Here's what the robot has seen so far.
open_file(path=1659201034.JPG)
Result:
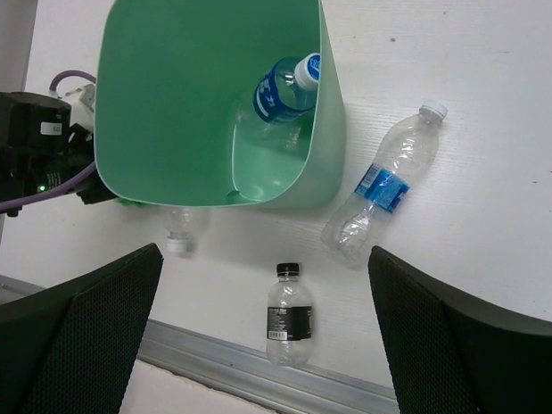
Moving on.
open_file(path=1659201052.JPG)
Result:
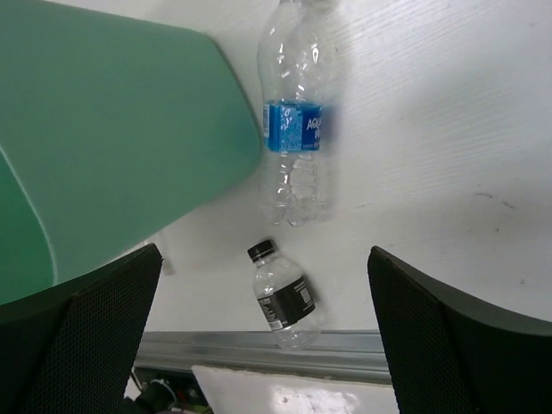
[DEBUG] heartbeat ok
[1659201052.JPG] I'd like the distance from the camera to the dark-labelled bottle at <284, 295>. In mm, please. 411 millimetres.
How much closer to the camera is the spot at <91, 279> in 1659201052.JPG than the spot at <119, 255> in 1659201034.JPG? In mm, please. 515 millimetres.
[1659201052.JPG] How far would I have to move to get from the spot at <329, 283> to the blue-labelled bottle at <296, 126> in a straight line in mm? 206 millimetres.
